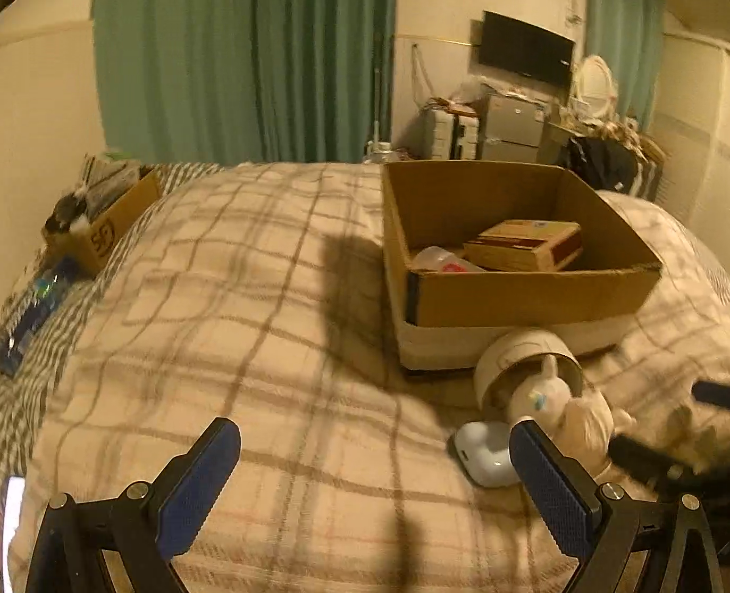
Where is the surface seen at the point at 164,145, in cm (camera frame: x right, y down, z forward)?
(-72.9, -56.9, 94.2)

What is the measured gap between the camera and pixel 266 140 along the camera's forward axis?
2.068 m

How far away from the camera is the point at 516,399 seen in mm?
178

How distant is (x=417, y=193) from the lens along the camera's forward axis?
1.078 ft

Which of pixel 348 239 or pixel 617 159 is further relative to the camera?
pixel 617 159

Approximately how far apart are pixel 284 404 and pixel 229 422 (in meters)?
0.067

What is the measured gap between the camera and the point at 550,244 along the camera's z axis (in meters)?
0.251

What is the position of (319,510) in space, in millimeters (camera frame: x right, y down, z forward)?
(-19, 86, 111)

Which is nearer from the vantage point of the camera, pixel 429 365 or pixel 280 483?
pixel 280 483

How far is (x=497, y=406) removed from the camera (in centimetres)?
20.1

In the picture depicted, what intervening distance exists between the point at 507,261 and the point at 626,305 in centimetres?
11.5

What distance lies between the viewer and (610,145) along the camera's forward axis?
3.502 ft

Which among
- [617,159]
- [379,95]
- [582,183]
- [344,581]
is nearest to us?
[344,581]

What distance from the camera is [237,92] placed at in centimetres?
156.5

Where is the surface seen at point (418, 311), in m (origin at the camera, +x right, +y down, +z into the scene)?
(0.032, 0.009, 0.193)

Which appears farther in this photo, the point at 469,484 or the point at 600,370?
the point at 600,370

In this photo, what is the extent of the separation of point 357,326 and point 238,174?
1.082 ft

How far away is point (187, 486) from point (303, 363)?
5.06 inches

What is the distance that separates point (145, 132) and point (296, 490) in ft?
3.854

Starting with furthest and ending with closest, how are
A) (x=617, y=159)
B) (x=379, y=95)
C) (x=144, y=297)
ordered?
(x=379, y=95) > (x=617, y=159) > (x=144, y=297)

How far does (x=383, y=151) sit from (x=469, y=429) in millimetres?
1729

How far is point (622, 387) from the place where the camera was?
0.192 meters

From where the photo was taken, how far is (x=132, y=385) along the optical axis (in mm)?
146
